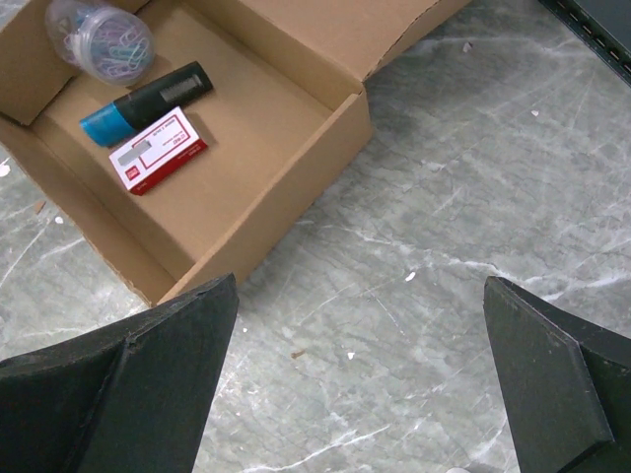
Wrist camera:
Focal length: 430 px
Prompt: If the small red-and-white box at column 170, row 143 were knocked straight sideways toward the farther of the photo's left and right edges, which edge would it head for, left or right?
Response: right

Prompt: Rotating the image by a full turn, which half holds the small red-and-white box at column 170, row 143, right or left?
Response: left

